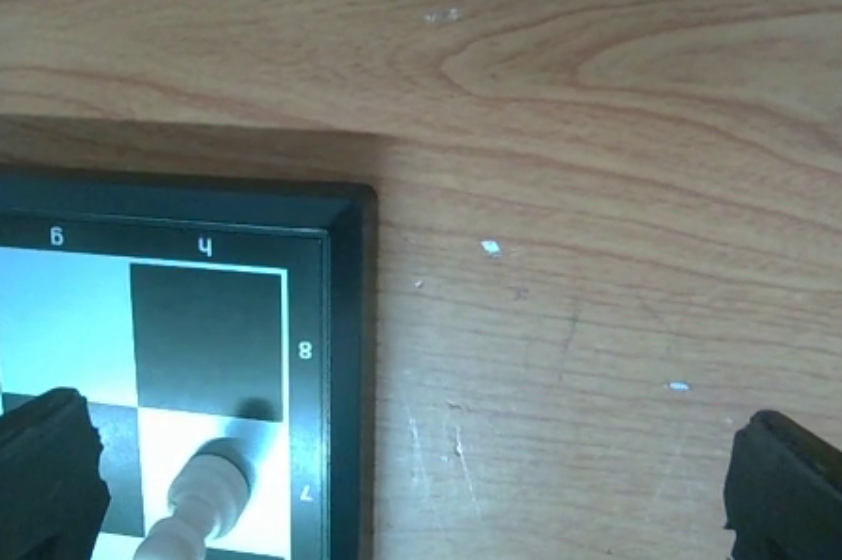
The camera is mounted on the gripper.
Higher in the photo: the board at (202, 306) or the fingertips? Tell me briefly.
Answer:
The board at (202, 306) is higher in the photo.
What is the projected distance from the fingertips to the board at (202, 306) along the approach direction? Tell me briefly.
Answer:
About 4.9 centimeters along the axis.
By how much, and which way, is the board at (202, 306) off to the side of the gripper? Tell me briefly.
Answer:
4.3 centimeters left or so.
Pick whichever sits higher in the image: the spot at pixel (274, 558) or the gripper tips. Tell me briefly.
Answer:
The gripper tips are higher in the image.
